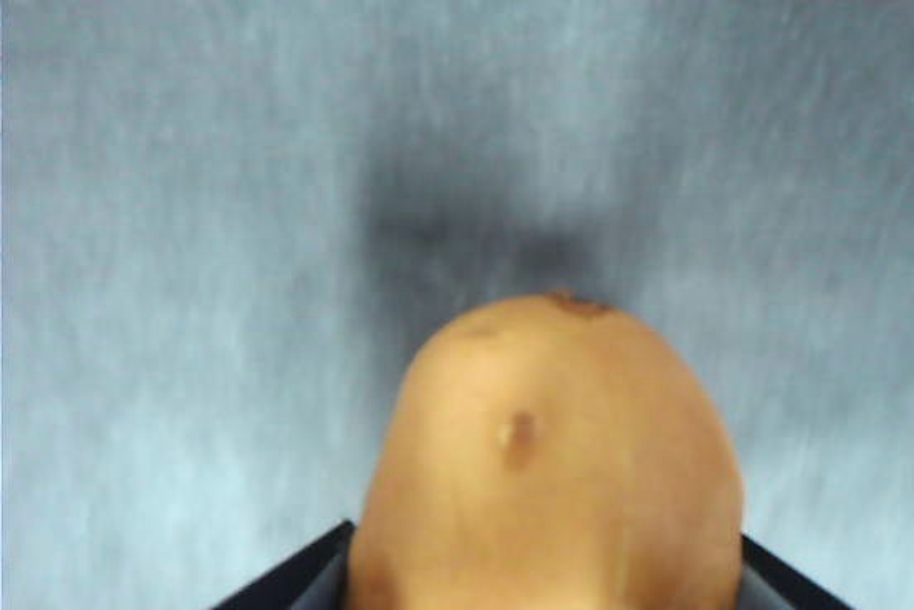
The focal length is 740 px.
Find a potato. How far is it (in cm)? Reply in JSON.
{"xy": [547, 546], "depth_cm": 8.8}
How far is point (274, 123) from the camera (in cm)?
13.3
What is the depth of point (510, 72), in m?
0.131
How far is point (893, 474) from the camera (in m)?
0.151
